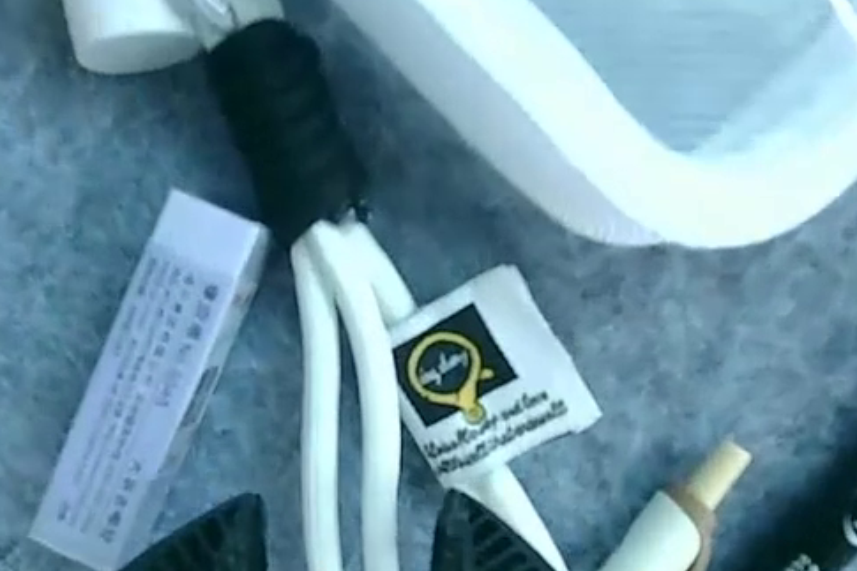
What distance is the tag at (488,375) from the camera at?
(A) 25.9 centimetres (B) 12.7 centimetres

(B)

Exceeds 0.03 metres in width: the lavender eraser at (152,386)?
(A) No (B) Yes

(A)

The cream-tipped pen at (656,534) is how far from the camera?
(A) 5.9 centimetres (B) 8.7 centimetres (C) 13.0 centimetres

(C)

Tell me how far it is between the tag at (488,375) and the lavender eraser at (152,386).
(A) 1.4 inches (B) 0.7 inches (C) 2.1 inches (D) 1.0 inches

(C)

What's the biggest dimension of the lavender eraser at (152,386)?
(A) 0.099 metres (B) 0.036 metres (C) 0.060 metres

(C)

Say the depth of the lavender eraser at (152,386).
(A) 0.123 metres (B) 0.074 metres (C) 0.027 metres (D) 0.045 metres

(A)

